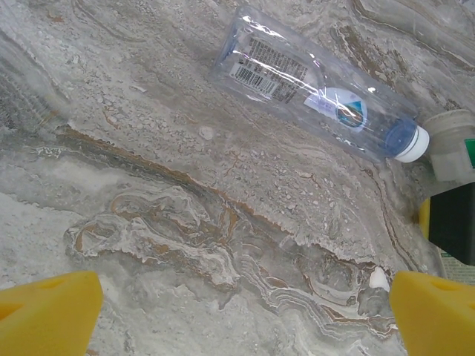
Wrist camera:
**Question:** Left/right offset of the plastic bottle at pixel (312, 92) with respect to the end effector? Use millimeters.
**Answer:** 44 millimeters right

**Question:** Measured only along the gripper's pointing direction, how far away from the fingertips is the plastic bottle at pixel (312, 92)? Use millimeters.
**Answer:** around 130 millimeters

